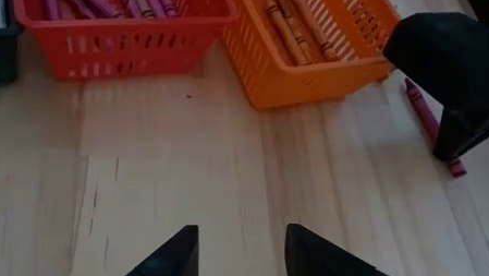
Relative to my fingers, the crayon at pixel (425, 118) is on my right.
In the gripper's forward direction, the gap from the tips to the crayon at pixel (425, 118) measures 187 millimetres.
